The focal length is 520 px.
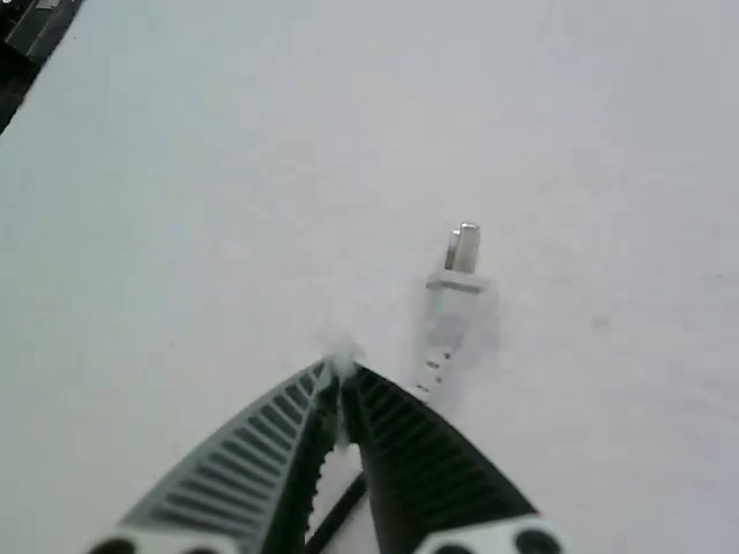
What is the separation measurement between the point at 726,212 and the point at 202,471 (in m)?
0.144

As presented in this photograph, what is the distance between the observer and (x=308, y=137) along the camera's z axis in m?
0.184

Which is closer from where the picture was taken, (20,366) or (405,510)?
(405,510)

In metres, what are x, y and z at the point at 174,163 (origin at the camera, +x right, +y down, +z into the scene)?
(-0.069, -0.040, 0.199)

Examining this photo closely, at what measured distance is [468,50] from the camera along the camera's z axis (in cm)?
17.4

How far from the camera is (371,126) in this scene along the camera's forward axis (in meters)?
0.178

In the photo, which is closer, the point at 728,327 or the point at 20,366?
the point at 728,327

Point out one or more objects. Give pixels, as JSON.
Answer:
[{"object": "thin black cord", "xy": [341, 513]}, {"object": "table", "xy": [174, 173]}]

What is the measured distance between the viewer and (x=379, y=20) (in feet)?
0.616

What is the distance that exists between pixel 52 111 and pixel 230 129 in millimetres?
87

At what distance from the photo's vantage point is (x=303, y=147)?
0.603 feet

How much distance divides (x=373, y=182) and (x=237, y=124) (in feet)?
0.196

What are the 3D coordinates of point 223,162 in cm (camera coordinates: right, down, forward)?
(-4.9, -4.0, 19.2)

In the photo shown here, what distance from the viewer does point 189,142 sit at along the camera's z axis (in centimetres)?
19.9

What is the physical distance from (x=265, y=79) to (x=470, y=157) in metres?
0.084

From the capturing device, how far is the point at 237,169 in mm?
190

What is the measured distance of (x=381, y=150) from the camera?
0.175 meters

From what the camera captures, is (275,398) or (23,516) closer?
(275,398)
